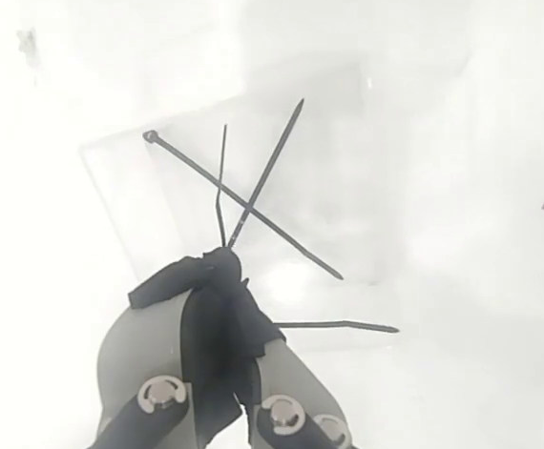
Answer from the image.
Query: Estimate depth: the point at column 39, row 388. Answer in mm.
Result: The point at column 39, row 388 sits 257 mm from the camera.
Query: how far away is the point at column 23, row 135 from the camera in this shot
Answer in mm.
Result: The distance between the lens and the point at column 23, row 135 is 194 mm.
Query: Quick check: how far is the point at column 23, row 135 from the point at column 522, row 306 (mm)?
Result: The distance from the point at column 23, row 135 to the point at column 522, row 306 is 227 mm.
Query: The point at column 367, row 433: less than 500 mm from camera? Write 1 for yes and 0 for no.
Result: 1
